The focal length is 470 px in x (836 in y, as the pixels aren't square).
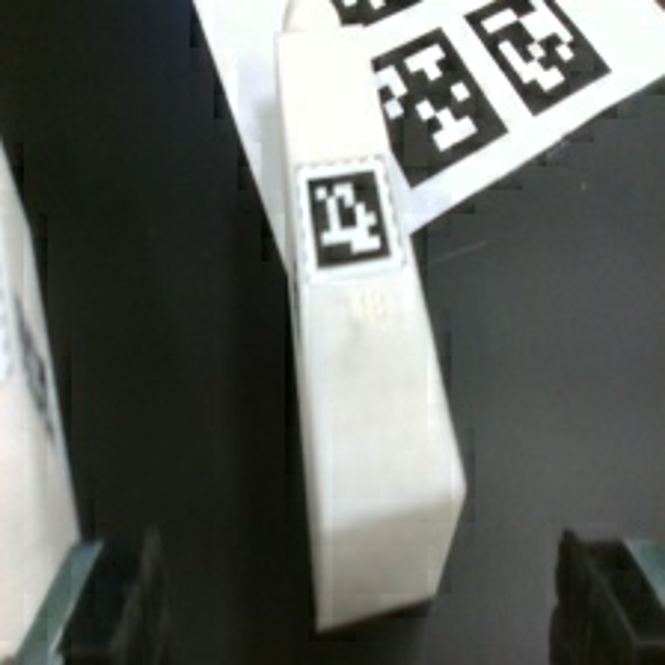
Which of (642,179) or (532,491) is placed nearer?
(532,491)

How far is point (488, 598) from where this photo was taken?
0.120 meters

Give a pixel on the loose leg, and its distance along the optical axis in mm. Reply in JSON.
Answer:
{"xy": [363, 387], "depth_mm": 104}

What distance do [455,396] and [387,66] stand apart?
0.325 ft

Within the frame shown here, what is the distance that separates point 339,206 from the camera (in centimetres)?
12.5

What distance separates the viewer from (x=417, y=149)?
0.184 m

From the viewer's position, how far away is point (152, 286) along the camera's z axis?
15.3cm

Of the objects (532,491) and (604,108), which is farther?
(604,108)

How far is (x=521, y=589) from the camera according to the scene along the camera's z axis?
12.1 cm

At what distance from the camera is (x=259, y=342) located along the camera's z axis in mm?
147

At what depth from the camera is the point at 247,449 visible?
133 mm

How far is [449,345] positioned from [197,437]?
79mm

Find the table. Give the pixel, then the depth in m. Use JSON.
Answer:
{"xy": [179, 446], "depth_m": 0.132}

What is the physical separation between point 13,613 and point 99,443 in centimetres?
5.0

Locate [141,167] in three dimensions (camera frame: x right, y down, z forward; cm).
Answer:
(-7.3, -3.3, 17.4)

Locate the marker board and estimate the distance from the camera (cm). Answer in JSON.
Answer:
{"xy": [476, 84], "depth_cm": 20.1}

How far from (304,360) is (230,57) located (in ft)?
0.403

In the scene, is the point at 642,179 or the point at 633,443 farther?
the point at 642,179

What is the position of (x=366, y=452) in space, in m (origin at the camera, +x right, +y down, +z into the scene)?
(0.006, 0.015, 0.098)

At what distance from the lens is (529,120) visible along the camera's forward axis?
0.635 feet
